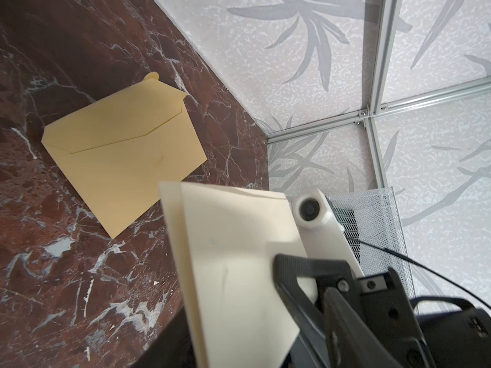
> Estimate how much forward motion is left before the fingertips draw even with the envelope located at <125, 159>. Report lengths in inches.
7.3
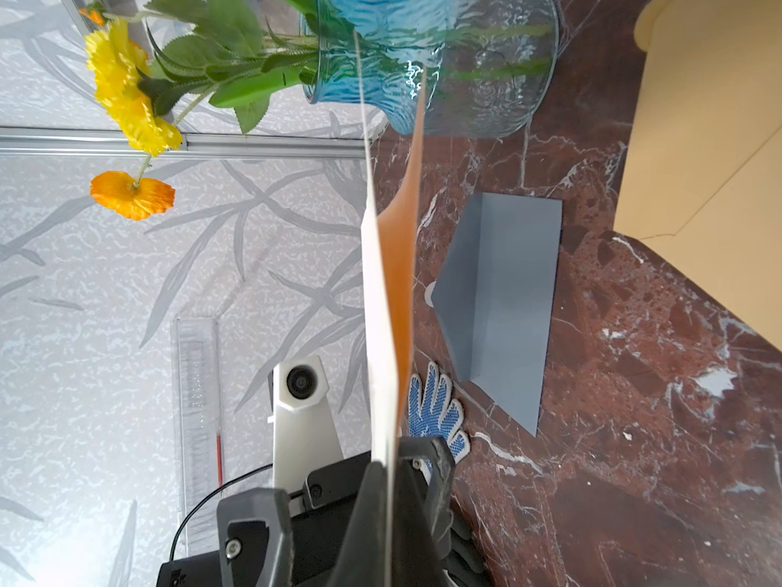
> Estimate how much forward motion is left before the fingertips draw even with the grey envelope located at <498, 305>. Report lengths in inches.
10.8
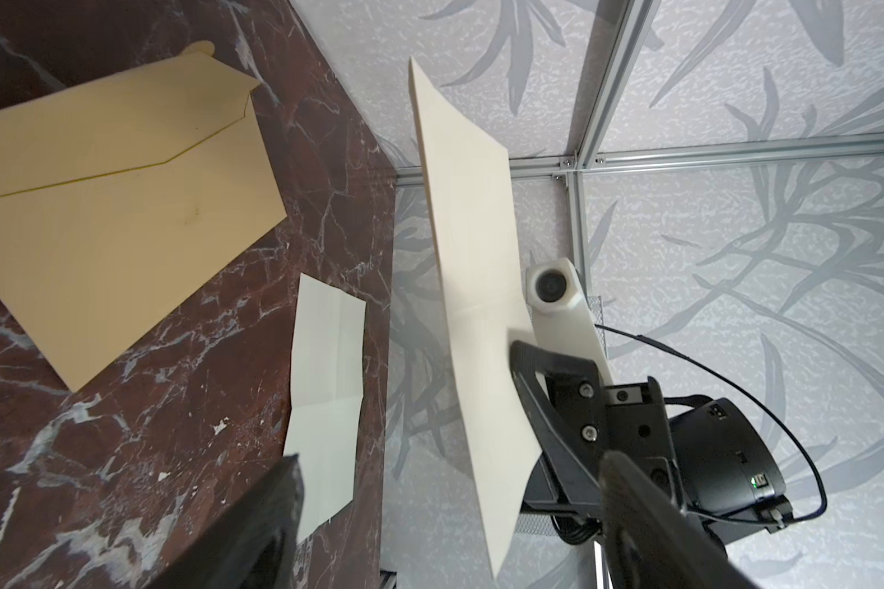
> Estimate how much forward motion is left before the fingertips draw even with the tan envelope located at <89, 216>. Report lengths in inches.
5.1
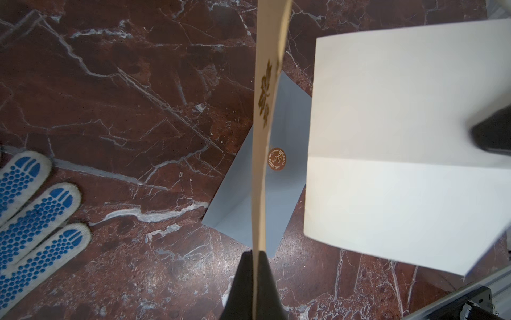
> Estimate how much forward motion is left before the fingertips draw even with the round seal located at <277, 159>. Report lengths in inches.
6.4
